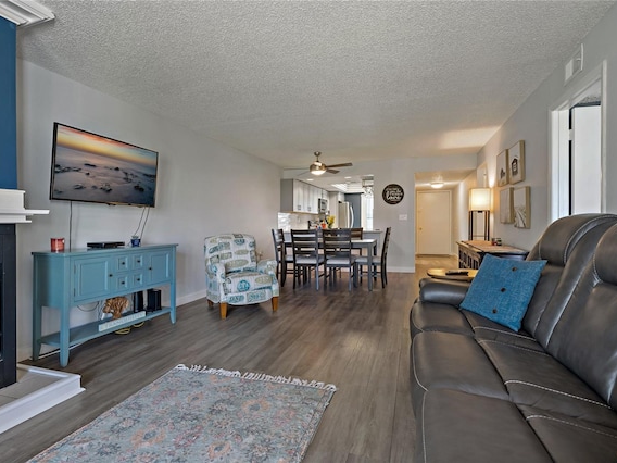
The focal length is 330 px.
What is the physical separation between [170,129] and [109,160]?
125 centimetres

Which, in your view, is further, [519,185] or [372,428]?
[519,185]

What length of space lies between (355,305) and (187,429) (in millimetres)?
2830

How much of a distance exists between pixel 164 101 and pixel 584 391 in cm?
410

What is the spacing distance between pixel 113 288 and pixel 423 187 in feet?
30.0

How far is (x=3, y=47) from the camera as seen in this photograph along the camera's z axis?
6.85ft

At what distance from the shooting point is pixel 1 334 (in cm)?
203

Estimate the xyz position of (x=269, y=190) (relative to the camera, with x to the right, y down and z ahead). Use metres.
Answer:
(-0.84, -0.89, 7.17)

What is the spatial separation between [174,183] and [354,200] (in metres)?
8.52

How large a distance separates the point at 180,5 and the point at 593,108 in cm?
344

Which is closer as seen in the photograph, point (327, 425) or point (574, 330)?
point (574, 330)

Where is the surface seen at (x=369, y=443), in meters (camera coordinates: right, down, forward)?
(0.29, 1.02, 1.58)

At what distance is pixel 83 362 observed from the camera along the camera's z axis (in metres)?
2.56

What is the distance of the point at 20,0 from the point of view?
1.96 metres

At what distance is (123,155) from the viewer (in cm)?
336

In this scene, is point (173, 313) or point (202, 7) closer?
point (202, 7)

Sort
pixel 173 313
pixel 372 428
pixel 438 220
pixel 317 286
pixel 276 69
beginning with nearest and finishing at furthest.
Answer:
pixel 372 428
pixel 276 69
pixel 173 313
pixel 317 286
pixel 438 220

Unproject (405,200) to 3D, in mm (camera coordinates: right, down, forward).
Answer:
(2093, -668, 7094)

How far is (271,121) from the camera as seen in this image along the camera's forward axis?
436 cm

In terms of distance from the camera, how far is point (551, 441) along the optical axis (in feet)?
2.89

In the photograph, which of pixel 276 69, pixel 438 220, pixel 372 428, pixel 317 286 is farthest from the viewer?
pixel 438 220

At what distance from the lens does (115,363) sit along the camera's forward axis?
2535 mm

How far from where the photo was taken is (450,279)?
2715 millimetres
